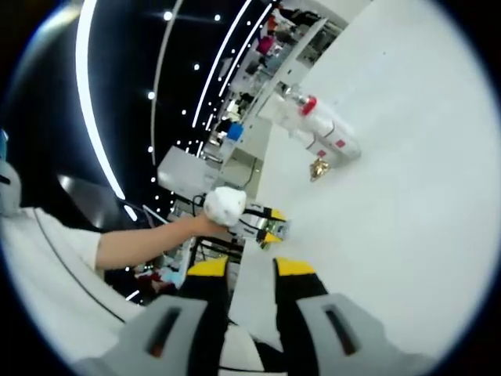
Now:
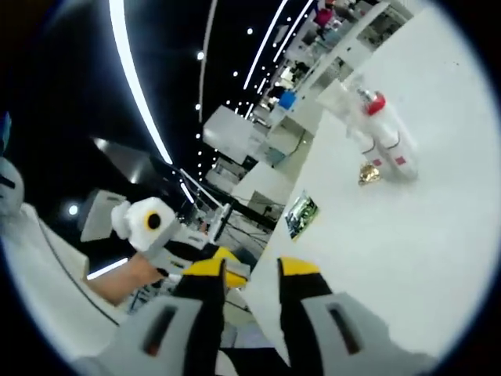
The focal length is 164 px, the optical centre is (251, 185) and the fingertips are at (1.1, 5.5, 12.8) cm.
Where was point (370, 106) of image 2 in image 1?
[305, 107]
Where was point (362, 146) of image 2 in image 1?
[305, 143]
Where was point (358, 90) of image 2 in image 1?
[293, 97]
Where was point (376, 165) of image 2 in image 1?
[321, 157]
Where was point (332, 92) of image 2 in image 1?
[271, 104]
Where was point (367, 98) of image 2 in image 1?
[301, 101]
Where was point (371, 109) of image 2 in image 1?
[306, 109]
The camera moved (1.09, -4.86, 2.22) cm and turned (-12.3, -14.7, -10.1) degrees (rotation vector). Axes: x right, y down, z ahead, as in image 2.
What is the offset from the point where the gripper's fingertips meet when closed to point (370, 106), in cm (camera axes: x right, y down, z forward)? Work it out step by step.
In image 1: (305, 107)
Lens distortion: too large to triangulate
Depth ≈ 16.1 cm
Right of the camera ≈ 16.3 cm
Down from the camera ≈ -10.8 cm
From the fingertips = (right, down, depth) - fingertips = (16.3, -10.8, 16.1) - (1.1, 5.5, 12.8) = (15.2, -16.3, 3.3) cm
Between the fingers? no
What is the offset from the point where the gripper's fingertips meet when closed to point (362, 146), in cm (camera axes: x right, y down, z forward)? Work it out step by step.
In image 1: (305, 143)
Lens distortion: too large to triangulate
Depth ≈ 20.3 cm
Right of the camera ≈ 16.9 cm
Down from the camera ≈ -5.9 cm
From the fingertips = (right, down, depth) - fingertips = (16.9, -5.9, 20.3) - (1.1, 5.5, 12.8) = (15.8, -11.4, 7.5) cm
Between the fingers? no
